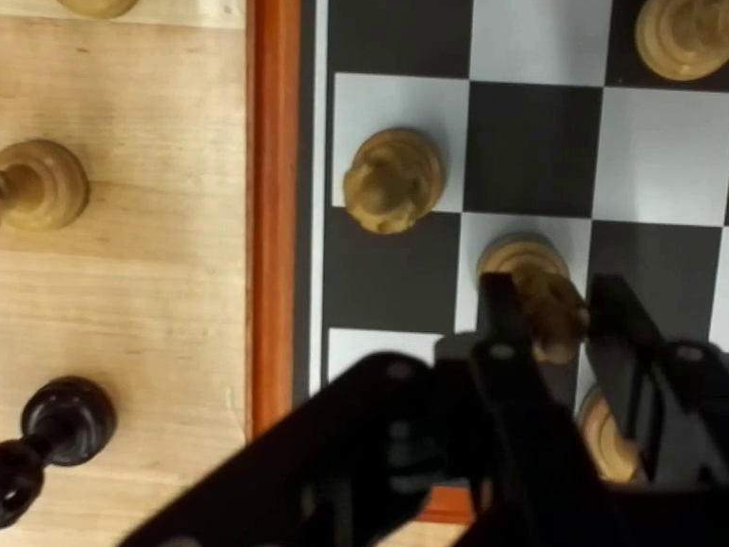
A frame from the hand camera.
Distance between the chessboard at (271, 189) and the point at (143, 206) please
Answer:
Approx. 0.053 m
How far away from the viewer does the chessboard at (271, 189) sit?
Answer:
Approx. 0.223 m
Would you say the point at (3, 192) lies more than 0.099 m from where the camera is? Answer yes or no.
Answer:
Yes
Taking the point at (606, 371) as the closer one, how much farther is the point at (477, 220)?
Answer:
Approx. 0.063 m
